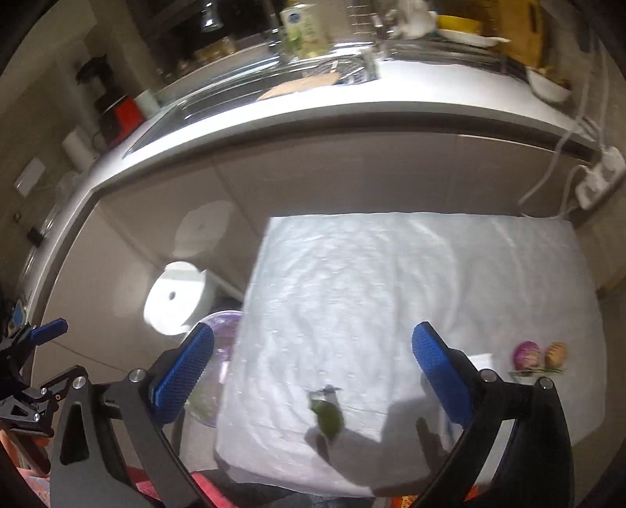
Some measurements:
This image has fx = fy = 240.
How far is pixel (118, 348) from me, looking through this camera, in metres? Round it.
Around 0.61 m.
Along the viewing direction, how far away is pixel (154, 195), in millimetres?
523 mm.
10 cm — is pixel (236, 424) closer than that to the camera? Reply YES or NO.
NO.
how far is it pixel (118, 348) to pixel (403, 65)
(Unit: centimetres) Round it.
Looks like 121 cm.
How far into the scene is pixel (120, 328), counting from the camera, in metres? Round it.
It's 0.64 m away.
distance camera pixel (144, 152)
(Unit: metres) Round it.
The camera is 0.45 m from pixel (144, 152).
